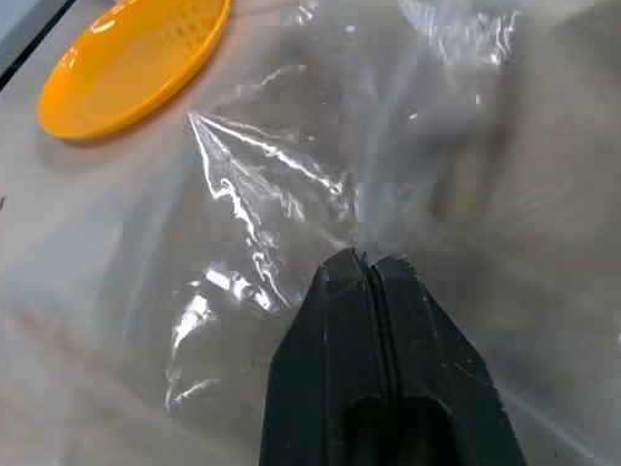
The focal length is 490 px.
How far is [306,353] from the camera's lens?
0.222 feet

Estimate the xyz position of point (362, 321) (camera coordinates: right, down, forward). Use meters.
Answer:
(0.008, 0.013, 0.070)

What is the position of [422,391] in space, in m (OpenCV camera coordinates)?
(0.014, 0.020, 0.060)

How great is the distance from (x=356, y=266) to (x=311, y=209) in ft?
0.102

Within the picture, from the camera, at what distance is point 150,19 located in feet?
1.395

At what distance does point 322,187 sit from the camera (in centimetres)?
11.4

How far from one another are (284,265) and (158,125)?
0.840 feet

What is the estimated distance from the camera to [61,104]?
39.8cm

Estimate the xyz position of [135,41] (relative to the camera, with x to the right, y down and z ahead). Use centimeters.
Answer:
(-15.3, -16.9, 42.7)

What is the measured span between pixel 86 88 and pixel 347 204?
1.250ft

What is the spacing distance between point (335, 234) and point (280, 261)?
16 mm

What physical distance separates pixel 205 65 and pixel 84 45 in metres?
0.148

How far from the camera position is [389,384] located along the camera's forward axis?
63 mm

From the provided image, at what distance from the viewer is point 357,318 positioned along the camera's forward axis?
0.071m

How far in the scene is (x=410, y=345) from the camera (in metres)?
0.066

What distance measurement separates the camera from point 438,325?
0.071 m

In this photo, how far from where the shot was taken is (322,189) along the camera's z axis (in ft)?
0.372
